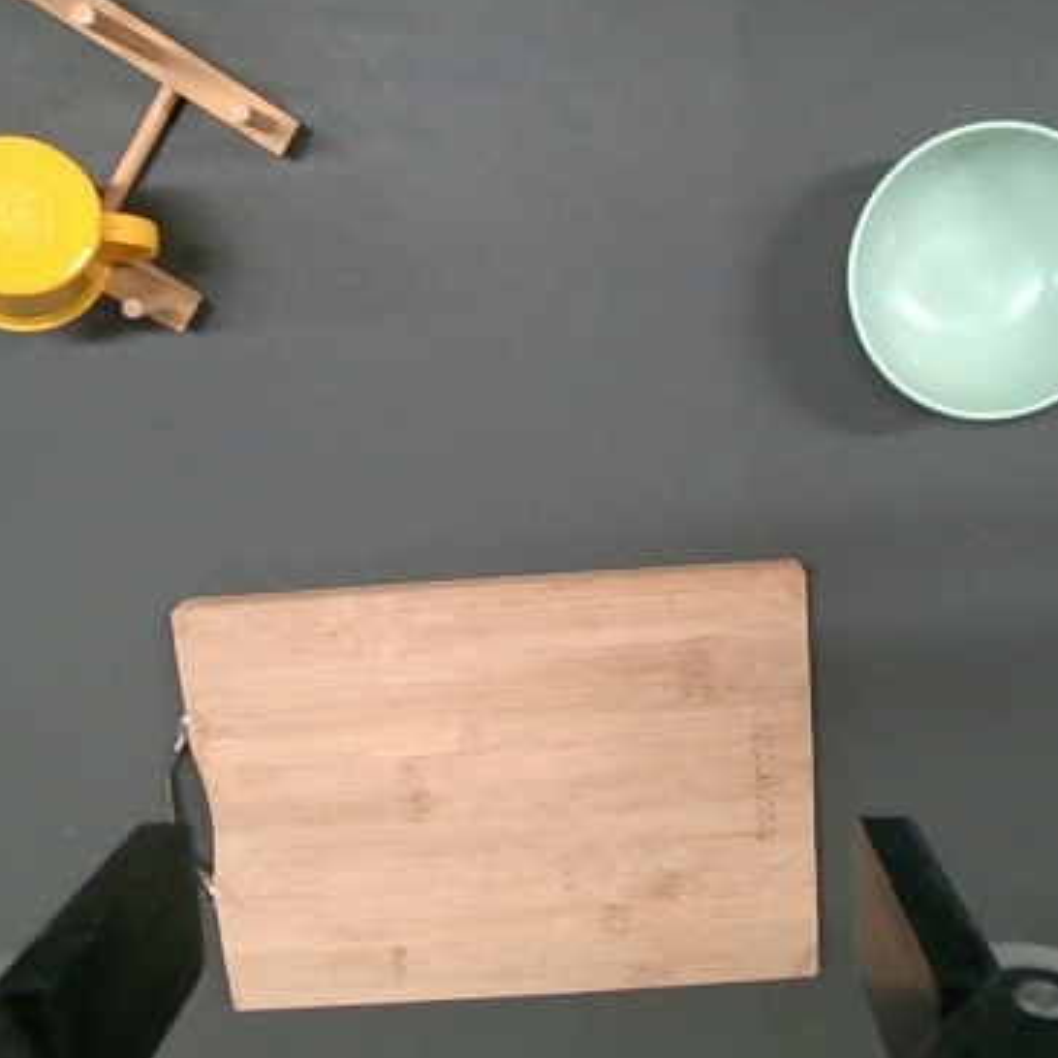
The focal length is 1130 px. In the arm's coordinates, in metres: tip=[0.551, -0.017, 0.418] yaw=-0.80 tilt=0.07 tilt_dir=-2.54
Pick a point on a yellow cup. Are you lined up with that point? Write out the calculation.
Yellow cup: at (21, 242)
Where the gripper would land: (592, 454)
Offset right in the picture ≈ -0.229 m
Offset up in the picture ≈ 0.110 m
Picture right, in the arm's axes = (cos(yaw), sin(yaw)) = (cos(-0.80), sin(-0.80)) = (0.697, -0.717)
Picture up, in the arm's axes = (-sin(yaw), cos(yaw)) = (0.717, 0.697)
Move = offset right * picture right + offset up * picture up = -0.229 * (0.697, -0.717) + 0.110 * (0.717, 0.697) = (-0.081, 0.241) m
Target = tip + move = (0.551, -0.017) + (-0.081, 0.241) = (0.470, 0.224) m
Distance to move = sqrt((-0.081)^2 + 0.241^2) = 0.254 m
Lined up (within 0.02 m)? 0.254 >= 0.02, so no
